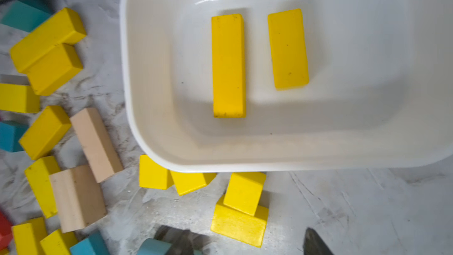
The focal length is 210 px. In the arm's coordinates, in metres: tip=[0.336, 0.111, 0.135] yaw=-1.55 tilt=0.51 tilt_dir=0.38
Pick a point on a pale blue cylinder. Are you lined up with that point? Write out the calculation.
Pale blue cylinder: pixel (150, 254)
Going straight down, the gripper lands at: (272, 177)
Offset right in the image ≈ -0.117 m
Offset up in the image ≈ -0.072 m
Image right, in the arm's axes = (cos(yaw), sin(yaw)) = (cos(-1.55), sin(-1.55)) = (0.021, -1.000)
Image up, in the arm's axes = (-sin(yaw), cos(yaw)) = (1.000, 0.021)
Move = offset right * image right + offset up * image up = -0.117 * (0.021, -1.000) + (-0.072) * (1.000, 0.021) = (-0.074, 0.115) m
Goal = tip + move = (0.336, 0.111) + (-0.074, 0.115) = (0.262, 0.226) m
Distance to move = sqrt((-0.074)^2 + 0.115^2) = 0.137 m
Lined up (within 0.02 m)? 0.137 >= 0.02, so no
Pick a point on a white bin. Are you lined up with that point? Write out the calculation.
White bin: pixel (128, 64)
Going straight down, the gripper lands at: (272, 177)
Offset right in the image ≈ -0.103 m
Offset up in the image ≈ 0.091 m
Image right, in the arm's axes = (cos(yaw), sin(yaw)) = (cos(-1.55), sin(-1.55)) = (0.021, -1.000)
Image up, in the arm's axes = (-sin(yaw), cos(yaw)) = (1.000, 0.021)
Move = offset right * image right + offset up * image up = -0.103 * (0.021, -1.000) + 0.091 * (1.000, 0.021) = (0.089, 0.105) m
Goal = tip + move = (0.336, 0.111) + (0.089, 0.105) = (0.425, 0.216) m
Distance to move = sqrt(0.089^2 + 0.105^2) = 0.138 m
Lined up (within 0.02 m)? 0.138 >= 0.02, so no
